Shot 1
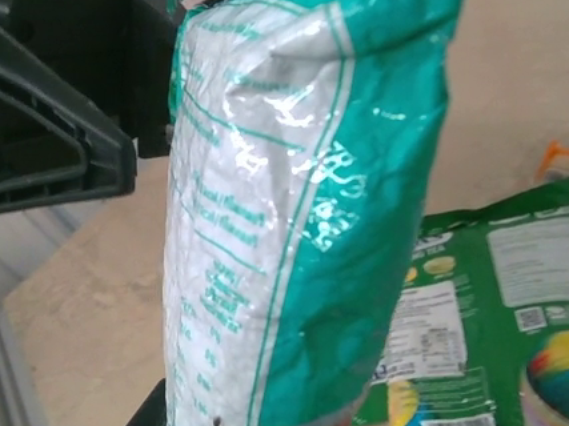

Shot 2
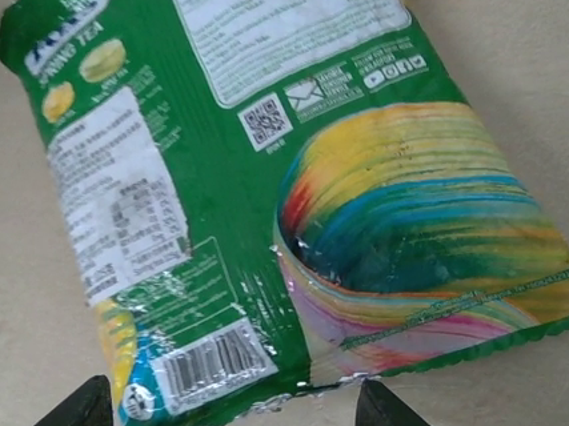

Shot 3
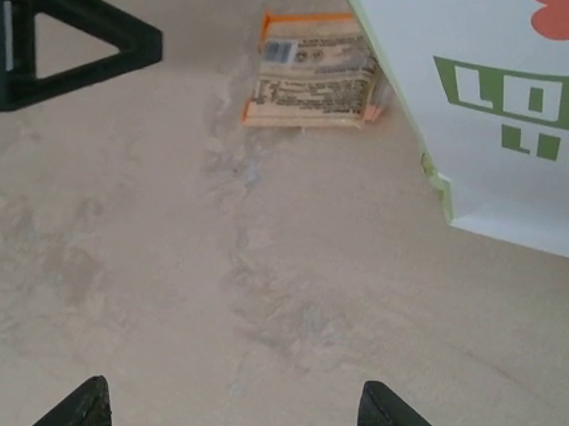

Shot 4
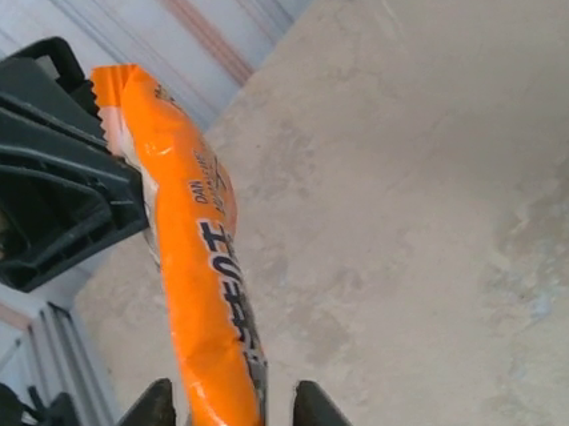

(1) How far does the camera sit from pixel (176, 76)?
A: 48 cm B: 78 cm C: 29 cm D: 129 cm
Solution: B
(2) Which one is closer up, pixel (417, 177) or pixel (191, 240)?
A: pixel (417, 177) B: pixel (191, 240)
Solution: B
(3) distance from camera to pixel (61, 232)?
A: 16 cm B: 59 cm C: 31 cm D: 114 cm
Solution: A
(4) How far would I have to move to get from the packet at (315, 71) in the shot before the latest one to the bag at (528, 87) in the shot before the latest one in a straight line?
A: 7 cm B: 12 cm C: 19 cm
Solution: C
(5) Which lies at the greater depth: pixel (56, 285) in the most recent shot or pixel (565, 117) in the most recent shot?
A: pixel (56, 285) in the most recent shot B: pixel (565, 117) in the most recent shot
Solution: A
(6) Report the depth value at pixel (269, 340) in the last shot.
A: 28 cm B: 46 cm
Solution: B
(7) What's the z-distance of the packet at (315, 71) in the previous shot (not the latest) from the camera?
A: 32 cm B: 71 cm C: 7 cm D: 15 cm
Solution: A
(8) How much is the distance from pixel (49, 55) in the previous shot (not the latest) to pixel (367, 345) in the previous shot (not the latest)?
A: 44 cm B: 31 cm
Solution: A
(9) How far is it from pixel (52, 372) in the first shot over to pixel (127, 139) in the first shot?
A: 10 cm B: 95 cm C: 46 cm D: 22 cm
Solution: C
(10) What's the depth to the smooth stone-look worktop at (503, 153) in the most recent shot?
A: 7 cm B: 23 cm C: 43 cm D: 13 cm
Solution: C
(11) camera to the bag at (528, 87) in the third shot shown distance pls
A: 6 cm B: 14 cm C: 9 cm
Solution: B
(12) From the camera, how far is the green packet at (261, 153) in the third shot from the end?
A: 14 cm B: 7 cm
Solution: A
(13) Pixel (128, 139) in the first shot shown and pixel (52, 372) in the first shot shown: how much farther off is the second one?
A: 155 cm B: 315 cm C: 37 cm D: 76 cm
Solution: C
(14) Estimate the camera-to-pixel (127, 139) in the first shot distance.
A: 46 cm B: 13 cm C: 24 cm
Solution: B
